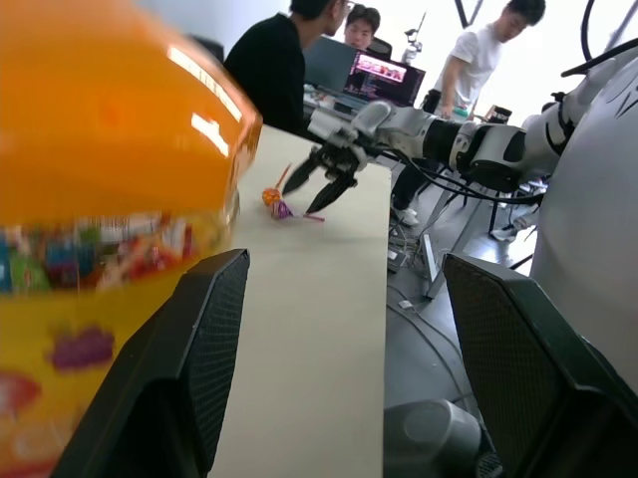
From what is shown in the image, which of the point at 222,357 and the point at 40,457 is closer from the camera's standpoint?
the point at 222,357

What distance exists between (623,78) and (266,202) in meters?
0.404

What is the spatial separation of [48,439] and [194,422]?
0.087 m

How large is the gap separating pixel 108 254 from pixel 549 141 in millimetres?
455

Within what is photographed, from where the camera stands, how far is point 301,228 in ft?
1.742

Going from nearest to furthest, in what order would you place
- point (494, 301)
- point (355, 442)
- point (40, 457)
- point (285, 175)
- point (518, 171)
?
point (494, 301) < point (40, 457) < point (355, 442) < point (518, 171) < point (285, 175)

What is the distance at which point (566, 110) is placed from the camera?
0.396m

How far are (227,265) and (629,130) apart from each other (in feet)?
1.022

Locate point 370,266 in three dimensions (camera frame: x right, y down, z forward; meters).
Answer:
(0.070, 0.031, 0.508)

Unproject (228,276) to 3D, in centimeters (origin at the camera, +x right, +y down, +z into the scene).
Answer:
(-2.0, 0.8, 9.1)

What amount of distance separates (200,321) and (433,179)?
51.3cm

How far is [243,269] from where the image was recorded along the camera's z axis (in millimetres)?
113

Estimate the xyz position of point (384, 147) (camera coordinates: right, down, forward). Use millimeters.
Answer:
(97, -133, 553)

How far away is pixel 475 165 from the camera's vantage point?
0.475 metres

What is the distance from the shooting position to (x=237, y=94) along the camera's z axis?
0.125 metres

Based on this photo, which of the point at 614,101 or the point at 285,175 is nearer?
the point at 614,101

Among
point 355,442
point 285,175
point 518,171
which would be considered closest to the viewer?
point 355,442

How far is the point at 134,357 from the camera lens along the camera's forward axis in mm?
62

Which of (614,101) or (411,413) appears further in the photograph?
(411,413)

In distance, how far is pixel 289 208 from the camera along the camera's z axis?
570 mm

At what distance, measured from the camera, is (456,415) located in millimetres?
462

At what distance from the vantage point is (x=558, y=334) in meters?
0.064
